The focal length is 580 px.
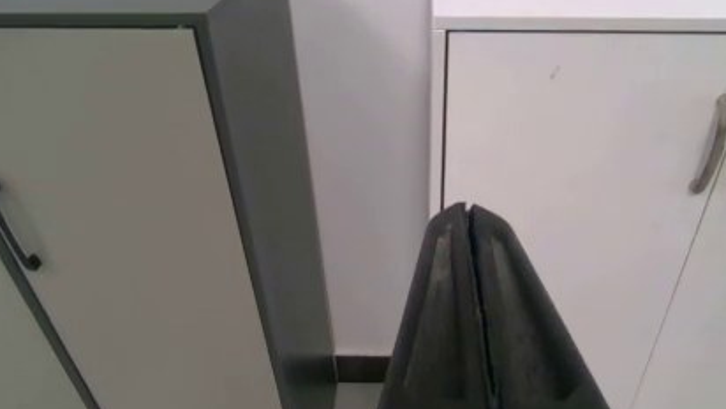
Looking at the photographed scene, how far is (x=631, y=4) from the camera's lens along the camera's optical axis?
46.6 centimetres

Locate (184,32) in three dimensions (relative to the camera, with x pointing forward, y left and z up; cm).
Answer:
(48.9, 14.1, 13.6)

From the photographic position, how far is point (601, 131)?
0.491m

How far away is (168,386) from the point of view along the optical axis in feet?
2.450

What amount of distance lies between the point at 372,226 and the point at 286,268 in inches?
8.93

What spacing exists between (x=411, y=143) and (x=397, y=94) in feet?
0.253

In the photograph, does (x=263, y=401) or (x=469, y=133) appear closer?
(x=469, y=133)

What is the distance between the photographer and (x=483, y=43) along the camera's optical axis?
0.460 meters

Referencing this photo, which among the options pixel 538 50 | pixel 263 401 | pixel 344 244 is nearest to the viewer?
pixel 538 50

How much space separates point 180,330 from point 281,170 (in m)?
0.222

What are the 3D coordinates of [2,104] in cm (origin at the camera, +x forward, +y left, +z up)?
(54.2, 31.2, 8.5)

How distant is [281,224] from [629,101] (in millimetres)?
418

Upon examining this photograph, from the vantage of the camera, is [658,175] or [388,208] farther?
[388,208]

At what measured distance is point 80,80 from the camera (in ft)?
1.710

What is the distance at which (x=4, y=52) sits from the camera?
0.514 meters

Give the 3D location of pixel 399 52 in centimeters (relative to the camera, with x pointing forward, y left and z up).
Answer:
(76.7, -4.9, 19.8)

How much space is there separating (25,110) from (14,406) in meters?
0.465

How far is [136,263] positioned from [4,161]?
15.1 centimetres

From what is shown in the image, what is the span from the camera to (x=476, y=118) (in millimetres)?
496

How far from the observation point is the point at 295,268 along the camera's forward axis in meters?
0.784

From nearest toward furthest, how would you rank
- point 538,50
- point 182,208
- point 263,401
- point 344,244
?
point 538,50, point 182,208, point 263,401, point 344,244

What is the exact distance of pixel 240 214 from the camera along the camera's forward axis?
1.921 ft

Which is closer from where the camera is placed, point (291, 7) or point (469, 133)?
point (469, 133)
